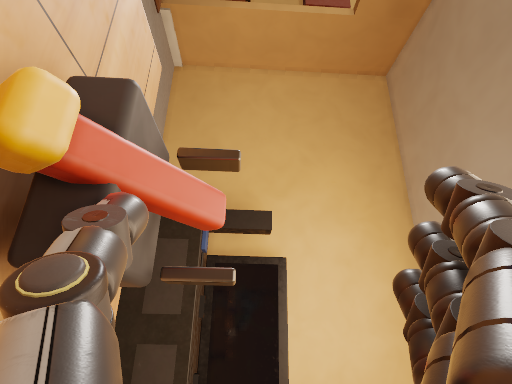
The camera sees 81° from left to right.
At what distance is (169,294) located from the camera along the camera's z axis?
2.248 m

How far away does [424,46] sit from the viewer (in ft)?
9.984

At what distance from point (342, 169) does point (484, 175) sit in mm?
1328

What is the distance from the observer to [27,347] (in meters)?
0.070

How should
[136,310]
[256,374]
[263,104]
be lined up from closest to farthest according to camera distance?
[136,310] < [256,374] < [263,104]

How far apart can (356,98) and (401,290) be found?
3927mm

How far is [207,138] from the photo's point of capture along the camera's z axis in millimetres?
3380

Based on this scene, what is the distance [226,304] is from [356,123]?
2.502 metres

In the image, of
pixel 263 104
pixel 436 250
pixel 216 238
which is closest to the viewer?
pixel 436 250

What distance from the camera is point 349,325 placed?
2709 mm

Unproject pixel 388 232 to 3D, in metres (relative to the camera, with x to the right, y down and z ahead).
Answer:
(1.354, 0.414, 3.066)

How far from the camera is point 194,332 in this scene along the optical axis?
2255mm

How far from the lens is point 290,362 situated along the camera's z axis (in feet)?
8.438

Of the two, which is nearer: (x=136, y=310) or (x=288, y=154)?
(x=136, y=310)

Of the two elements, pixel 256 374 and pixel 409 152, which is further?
pixel 409 152

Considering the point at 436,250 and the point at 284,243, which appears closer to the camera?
the point at 436,250

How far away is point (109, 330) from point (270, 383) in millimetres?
2673

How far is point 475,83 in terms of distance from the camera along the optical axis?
2.341 metres

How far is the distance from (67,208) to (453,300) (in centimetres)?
18.3

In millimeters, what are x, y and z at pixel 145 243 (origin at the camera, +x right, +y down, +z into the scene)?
(-85, 40, 231)

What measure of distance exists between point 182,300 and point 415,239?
7.612ft

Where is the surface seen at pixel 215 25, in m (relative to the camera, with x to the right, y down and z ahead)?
(-0.439, -1.804, 3.252)

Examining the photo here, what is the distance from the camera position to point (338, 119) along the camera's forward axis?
357.5 cm
